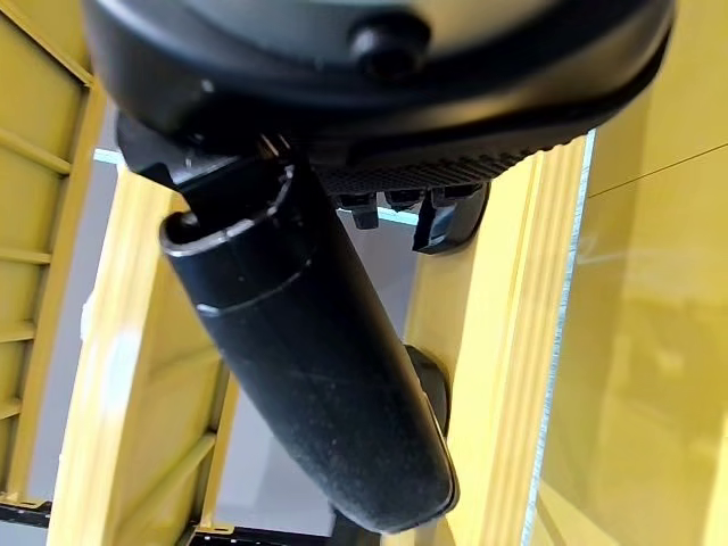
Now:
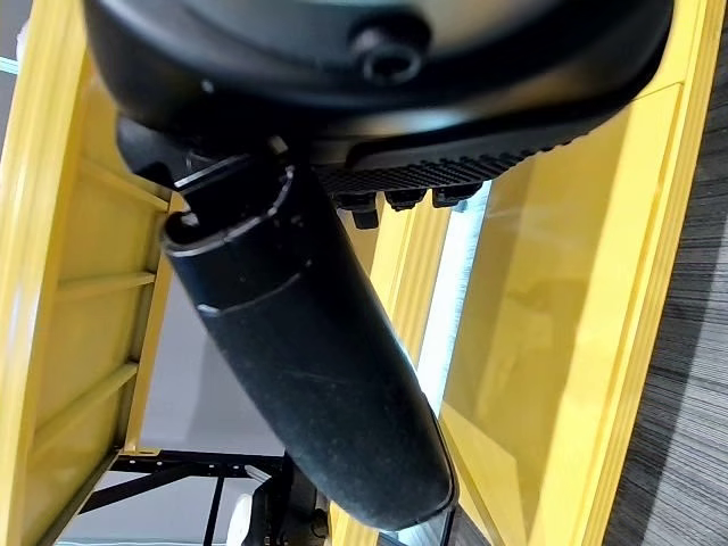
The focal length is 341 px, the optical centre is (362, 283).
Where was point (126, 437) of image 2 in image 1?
[202, 512]
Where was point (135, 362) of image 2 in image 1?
[213, 433]
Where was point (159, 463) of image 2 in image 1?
[233, 541]
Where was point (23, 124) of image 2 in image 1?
[121, 225]
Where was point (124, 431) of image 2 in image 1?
[200, 507]
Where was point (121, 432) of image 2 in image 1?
[197, 508]
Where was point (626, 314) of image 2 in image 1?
out of view
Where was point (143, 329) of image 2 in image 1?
[222, 398]
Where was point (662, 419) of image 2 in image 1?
out of view
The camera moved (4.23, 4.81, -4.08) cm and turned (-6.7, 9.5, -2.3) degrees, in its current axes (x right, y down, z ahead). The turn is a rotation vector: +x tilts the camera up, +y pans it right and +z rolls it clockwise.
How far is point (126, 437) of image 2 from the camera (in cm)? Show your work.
Match in image 1: (202, 512)
Lens distortion: small
With the camera's turn undone = (202, 512) rotated by (6.7, -9.5, 2.3) degrees = (132, 469)
Parallax in y = 469 - 437 = 32 px
Pixels from centre = 469 - 283 = 186 px
Depth = (focal length · move down - pixels from centre · move ahead) / parallax = (341 · 4.81 - 186 · (-4.08)) / 32 = (1640.21 - (-758.88)) / 32 = 2399.09 / 32 = 75.0 cm
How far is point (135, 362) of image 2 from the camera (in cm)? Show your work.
Match in image 1: (213, 433)
Lens distortion: small
With the camera's turn undone = (213, 433) rotated by (6.7, -9.5, 2.3) degrees = (143, 391)
Parallax in y = 391 - 362 = 29 px
Pixels from centre = 391 - 283 = 108 px
Depth = (focal length · move down - pixels from centre · move ahead) / parallax = (341 · 4.81 - 108 · (-4.08)) / 29 = (1640.21 - (-440.64)) / 29 = 2080.85 / 29 = 71.8 cm
